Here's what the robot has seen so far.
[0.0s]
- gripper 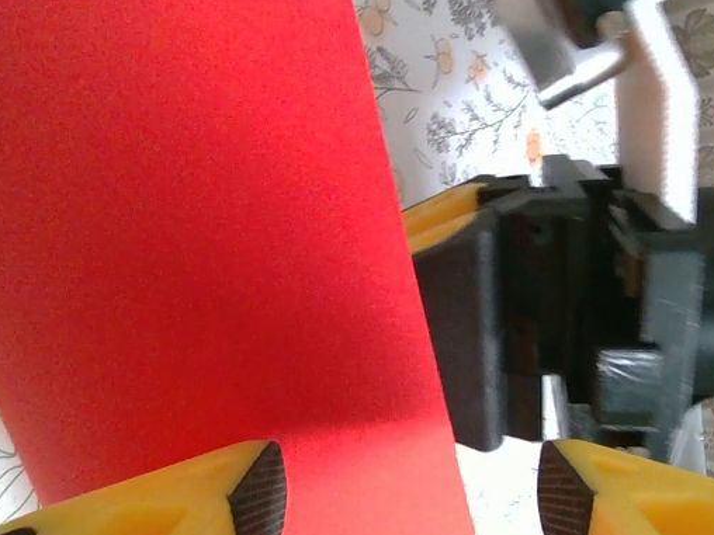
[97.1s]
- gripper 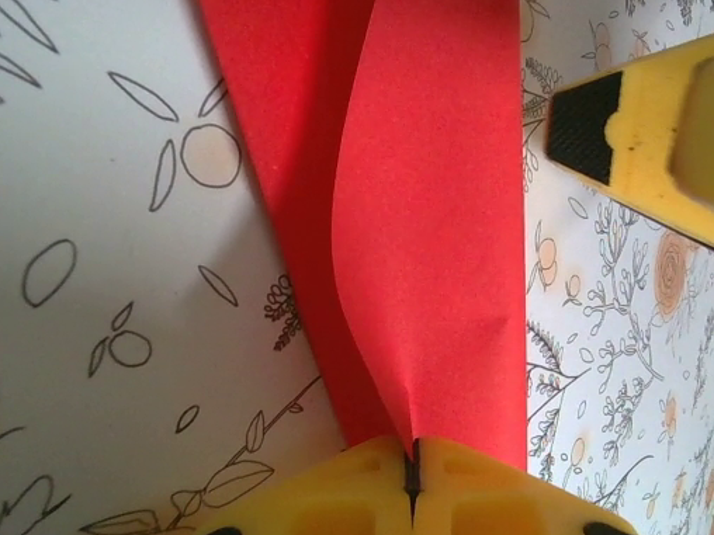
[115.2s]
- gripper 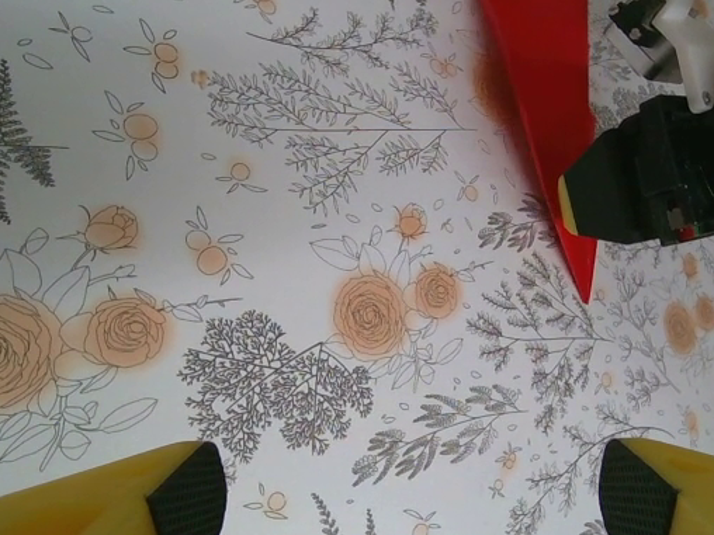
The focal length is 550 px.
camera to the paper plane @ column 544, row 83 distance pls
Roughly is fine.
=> The depth is 34 cm.
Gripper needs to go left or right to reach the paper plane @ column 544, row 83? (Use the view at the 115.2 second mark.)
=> My answer: right.
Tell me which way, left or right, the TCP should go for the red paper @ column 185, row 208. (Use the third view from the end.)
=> Left, no doubt.
